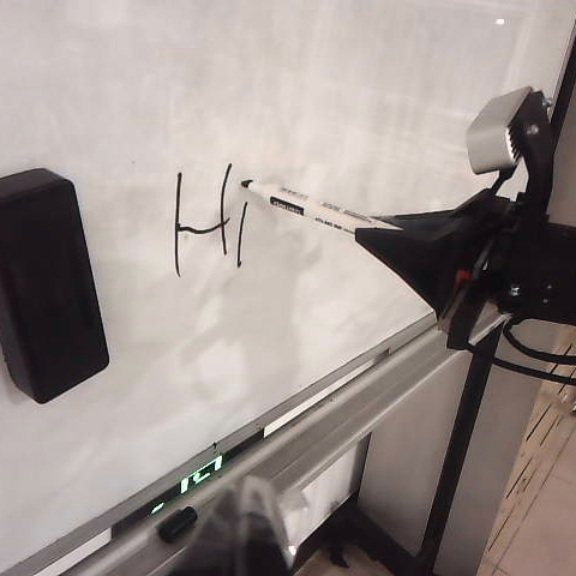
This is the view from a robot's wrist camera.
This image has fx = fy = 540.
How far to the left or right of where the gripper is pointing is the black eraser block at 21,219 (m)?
That's 0.122 m left.
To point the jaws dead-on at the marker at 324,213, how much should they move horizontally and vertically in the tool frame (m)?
Move the gripper 0.030 m right and 0.061 m down.
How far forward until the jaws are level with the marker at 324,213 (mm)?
That'd be 301 mm.
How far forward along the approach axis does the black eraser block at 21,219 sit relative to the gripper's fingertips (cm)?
It's 18.1 cm.
